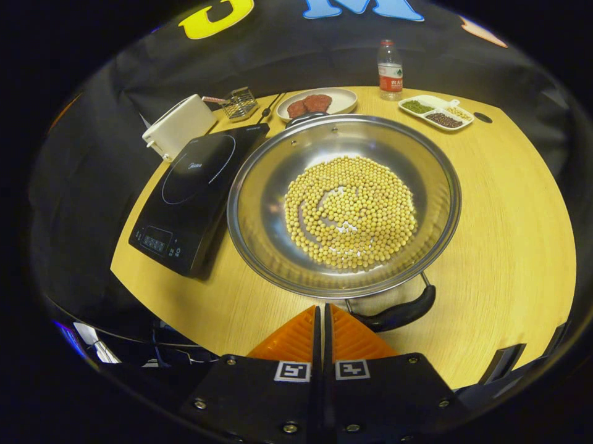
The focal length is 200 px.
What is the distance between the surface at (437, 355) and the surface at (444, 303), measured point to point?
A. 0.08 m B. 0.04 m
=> A
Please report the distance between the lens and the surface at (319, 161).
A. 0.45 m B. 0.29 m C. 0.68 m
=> B
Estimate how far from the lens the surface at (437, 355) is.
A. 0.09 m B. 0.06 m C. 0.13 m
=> C
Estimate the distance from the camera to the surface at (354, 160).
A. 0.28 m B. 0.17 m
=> A
